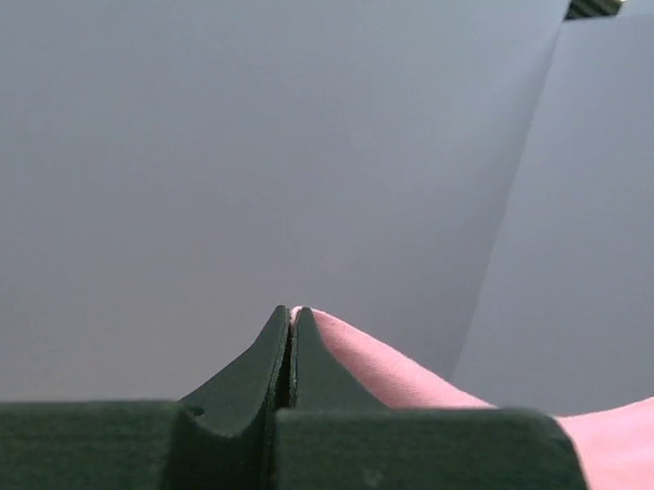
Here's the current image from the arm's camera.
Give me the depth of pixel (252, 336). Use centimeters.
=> about 76.7 cm
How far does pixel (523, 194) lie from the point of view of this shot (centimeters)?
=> about 99.8 cm
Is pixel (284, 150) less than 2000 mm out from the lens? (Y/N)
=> Y
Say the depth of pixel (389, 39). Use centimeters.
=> about 73.8 cm
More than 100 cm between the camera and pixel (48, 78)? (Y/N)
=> N
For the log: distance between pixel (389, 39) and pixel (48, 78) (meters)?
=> about 0.465 m
